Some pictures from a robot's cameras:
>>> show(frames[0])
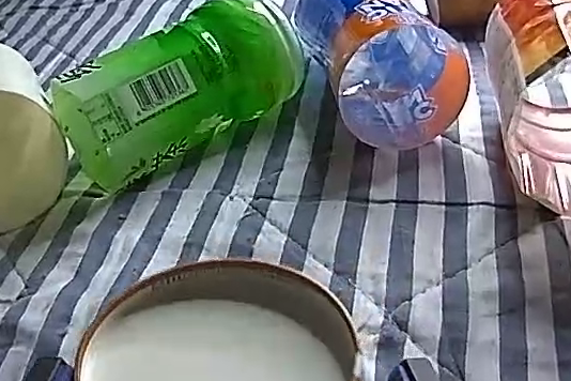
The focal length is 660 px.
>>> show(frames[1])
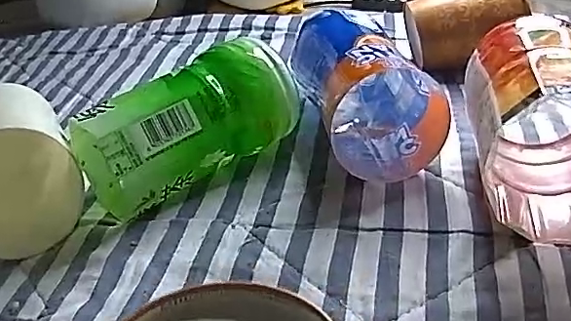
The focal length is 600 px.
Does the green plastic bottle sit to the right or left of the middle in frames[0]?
left
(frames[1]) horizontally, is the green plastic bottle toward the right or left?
left
